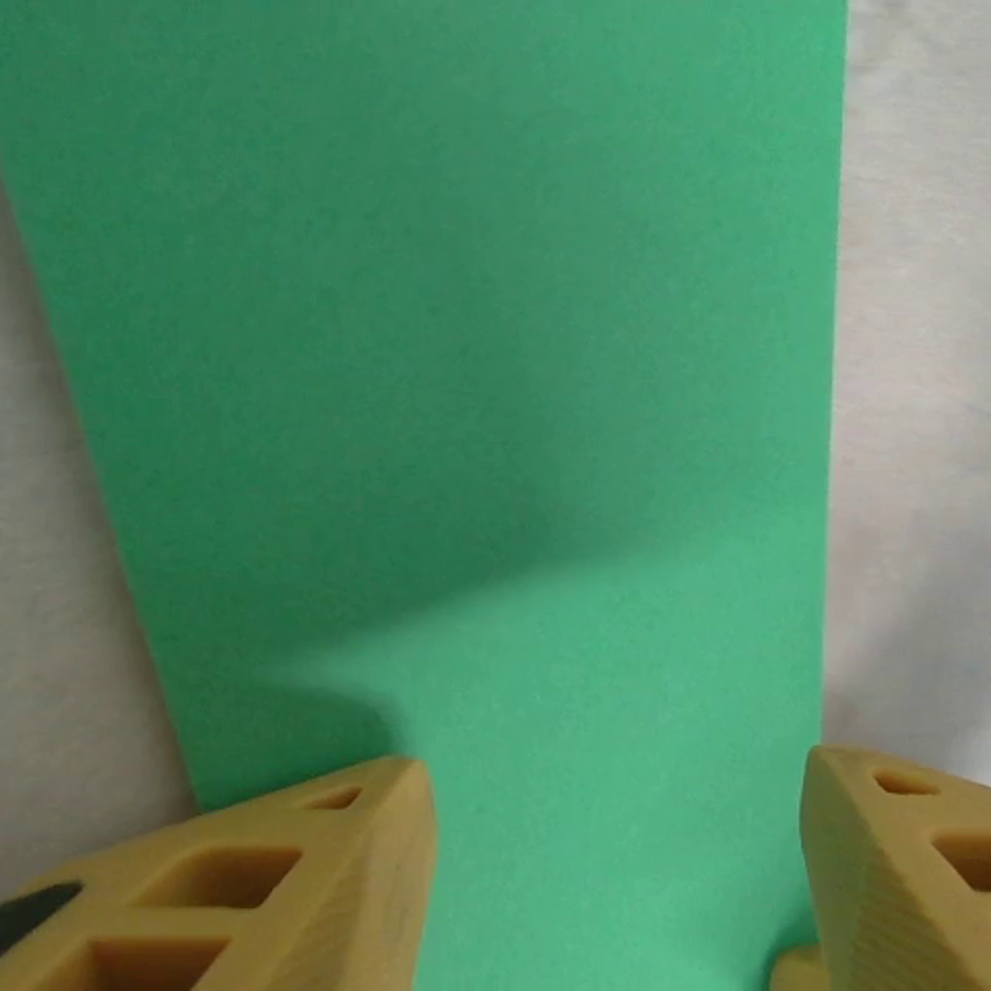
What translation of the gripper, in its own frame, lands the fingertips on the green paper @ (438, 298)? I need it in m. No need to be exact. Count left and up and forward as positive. (+0.02, +0.05, +0.02)
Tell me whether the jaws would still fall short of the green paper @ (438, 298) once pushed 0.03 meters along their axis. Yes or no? No
